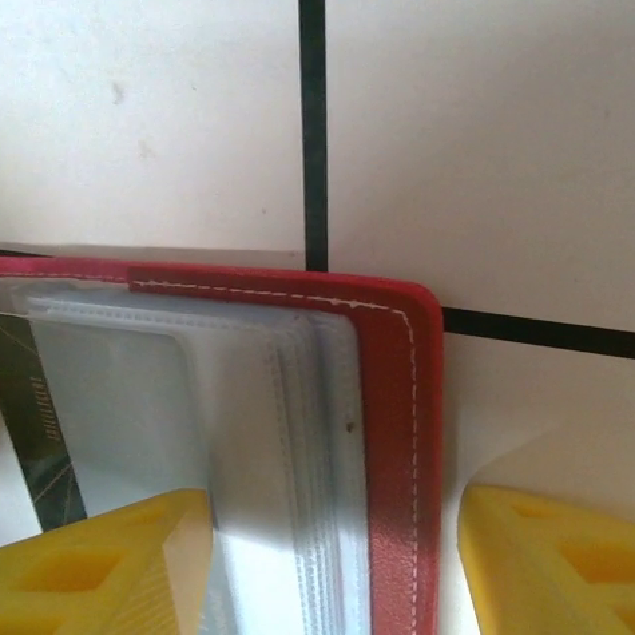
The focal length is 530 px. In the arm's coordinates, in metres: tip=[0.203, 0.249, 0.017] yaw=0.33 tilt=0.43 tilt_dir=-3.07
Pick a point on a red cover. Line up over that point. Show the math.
Red cover: pixel (395, 314)
Where the gripper would land: (336, 514)
Gap right in the image ≈ 0.010 m
Gap up in the image ≈ 0.038 m
Image right, in the arm's axes = (cos(yaw), sin(yaw)) = (cos(0.33), sin(0.33)) = (0.946, 0.324)
Image up, in the arm's axes = (-sin(yaw), cos(yaw)) = (-0.324, 0.946)
Move = gap right × image right + gap up × image up = 0.010 × (0.946, 0.324) + 0.038 × (-0.324, 0.946) = (-0.003, 0.039) m
Target = tip + move = (0.203, 0.249) + (-0.003, 0.039) = (0.200, 0.288) m
Distance to move = √((-0.003)² + 0.039²) = 0.039 m
Lined up before the move (within 0.02 m)? 0.039 ≥ 0.02, so no
